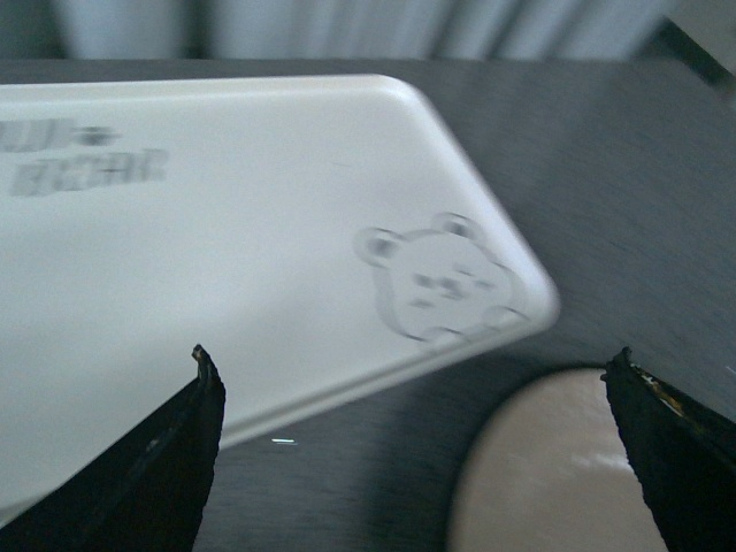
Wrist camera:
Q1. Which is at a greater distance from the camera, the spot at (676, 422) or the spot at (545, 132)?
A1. spot at (545, 132)

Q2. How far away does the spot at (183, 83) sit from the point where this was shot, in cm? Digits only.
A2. 33.6

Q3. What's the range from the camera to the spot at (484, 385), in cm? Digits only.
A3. 28.0

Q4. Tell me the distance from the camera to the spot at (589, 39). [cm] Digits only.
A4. 54.0

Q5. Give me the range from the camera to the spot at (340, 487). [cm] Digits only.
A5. 22.5

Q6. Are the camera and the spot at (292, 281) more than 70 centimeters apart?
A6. nope

